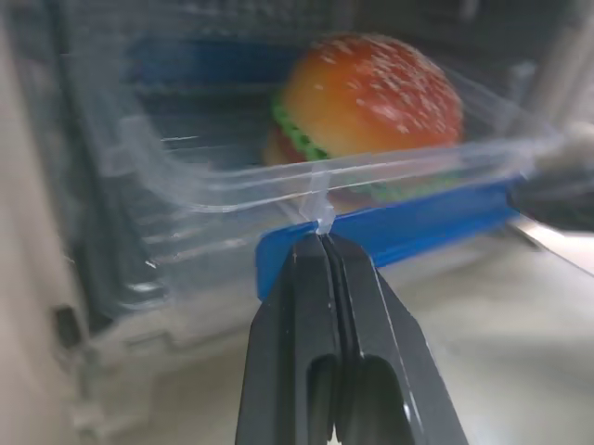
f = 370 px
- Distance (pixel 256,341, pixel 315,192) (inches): 2.0
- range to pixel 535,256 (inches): 10.7
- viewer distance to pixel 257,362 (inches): 2.4
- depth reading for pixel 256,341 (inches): 2.6
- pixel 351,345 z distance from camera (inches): 2.4
